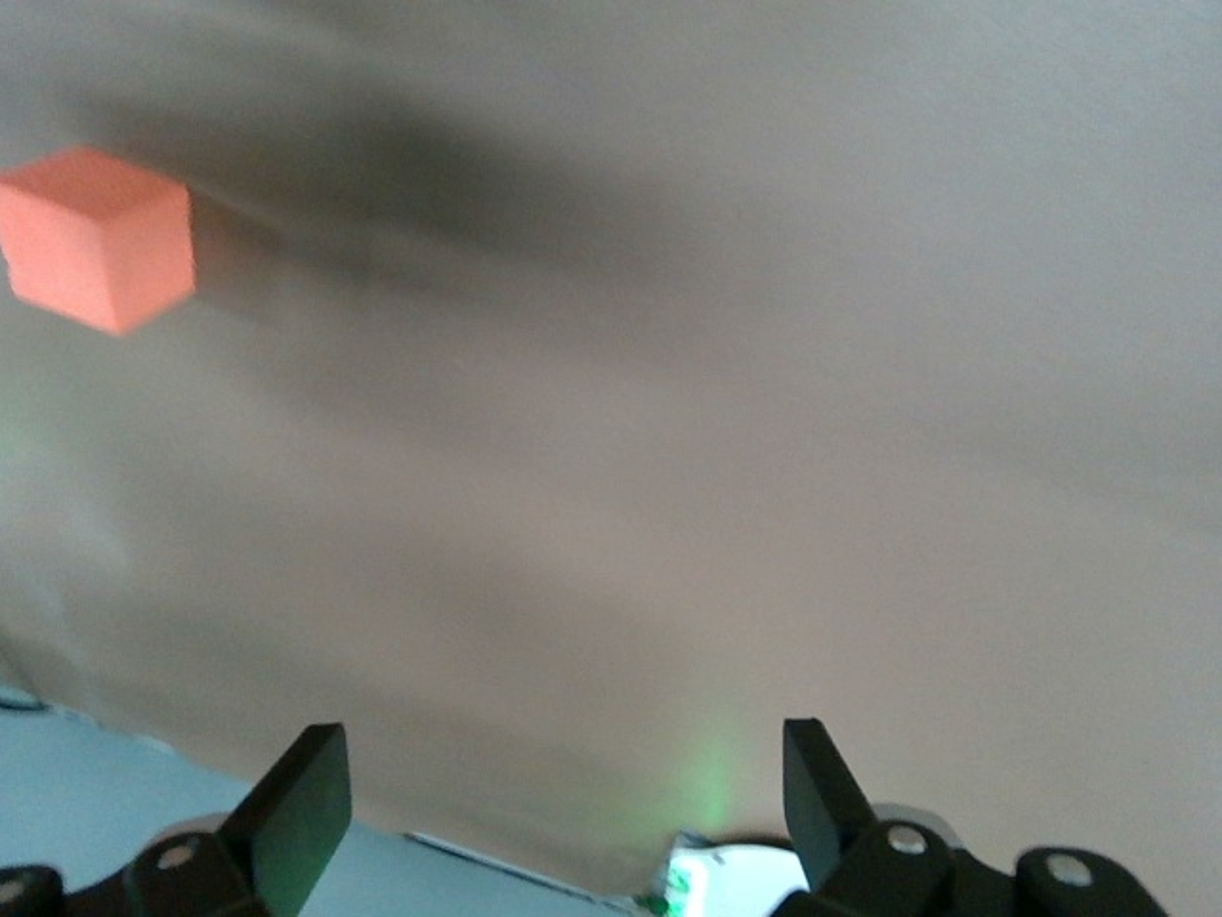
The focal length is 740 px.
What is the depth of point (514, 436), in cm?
43.7
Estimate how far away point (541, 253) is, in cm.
36.4
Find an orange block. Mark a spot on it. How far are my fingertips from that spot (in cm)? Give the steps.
Where the fingertips would meet: pixel (567, 730), depth ≈ 16.4 cm
Orange block: pixel (96, 228), depth ≈ 34.2 cm
Ahead = object depth - fingertip depth = 34.2 - 16.4 = 17.8 cm
Right of the fingertips ≈ -23.2 cm
Down from the fingertips ≈ -16.9 cm
Total distance = √(ahead² + right² + down²) = √(17.8² + (-23.2)² + (-16.9)²) = 33.8 cm
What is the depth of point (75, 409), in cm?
51.6
